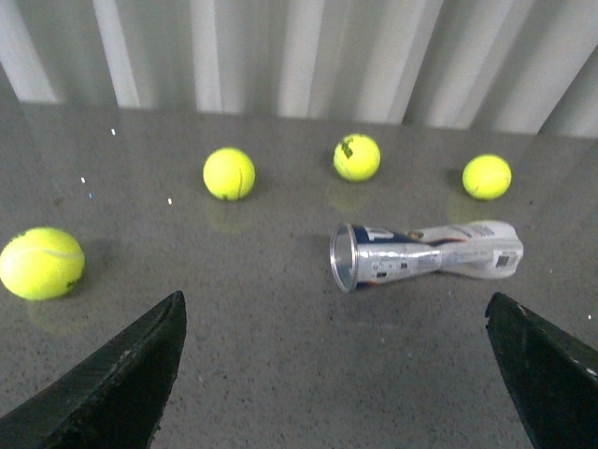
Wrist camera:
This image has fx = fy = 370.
**Tell me the gap between the fingertips and the yellow-green ball located at (42,261). Tell me briefly.**
Estimated at 32.7 cm.

